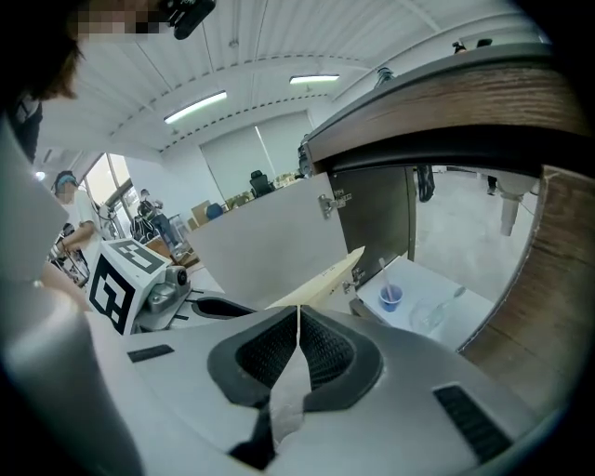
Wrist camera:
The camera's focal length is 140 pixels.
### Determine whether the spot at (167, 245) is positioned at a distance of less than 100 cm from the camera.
No.

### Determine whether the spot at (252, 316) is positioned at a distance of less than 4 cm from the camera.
No.

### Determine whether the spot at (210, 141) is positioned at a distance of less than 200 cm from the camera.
No.

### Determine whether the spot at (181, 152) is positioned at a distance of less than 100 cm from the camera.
No.

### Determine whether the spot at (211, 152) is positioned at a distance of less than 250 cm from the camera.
No.

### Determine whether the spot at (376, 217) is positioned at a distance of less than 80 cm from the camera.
Yes.

